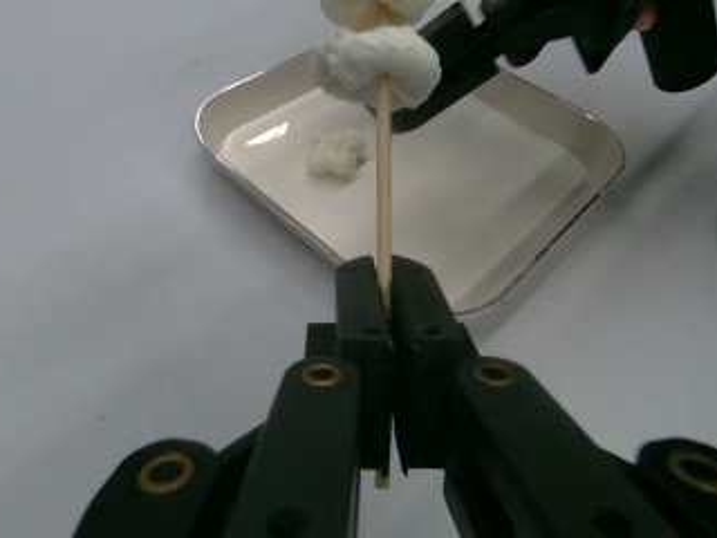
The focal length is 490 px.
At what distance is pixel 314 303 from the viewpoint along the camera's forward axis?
17.6cm

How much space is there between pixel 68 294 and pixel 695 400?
8.68 inches

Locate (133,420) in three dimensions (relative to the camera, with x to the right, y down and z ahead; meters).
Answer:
(-0.069, 0.046, 0.144)

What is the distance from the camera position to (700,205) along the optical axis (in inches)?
9.21

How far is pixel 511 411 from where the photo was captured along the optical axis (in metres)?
0.062

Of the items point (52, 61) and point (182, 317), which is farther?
point (52, 61)

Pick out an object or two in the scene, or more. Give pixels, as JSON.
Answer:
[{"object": "thin wooden skewer", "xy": [382, 191]}]

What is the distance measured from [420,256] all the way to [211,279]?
80 mm

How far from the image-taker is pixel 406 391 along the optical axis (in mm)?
77

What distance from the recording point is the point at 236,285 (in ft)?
0.580

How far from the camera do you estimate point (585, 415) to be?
0.535ft

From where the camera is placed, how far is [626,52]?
0.317m

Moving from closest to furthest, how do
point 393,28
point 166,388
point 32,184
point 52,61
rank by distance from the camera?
point 393,28 < point 166,388 < point 32,184 < point 52,61

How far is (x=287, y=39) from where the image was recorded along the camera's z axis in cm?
28.4

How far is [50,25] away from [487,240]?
27.1 centimetres

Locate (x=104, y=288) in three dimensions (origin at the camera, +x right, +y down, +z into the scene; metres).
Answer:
(-0.092, 0.007, 0.170)

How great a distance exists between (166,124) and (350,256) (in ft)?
0.380

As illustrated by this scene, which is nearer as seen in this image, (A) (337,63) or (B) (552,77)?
(A) (337,63)
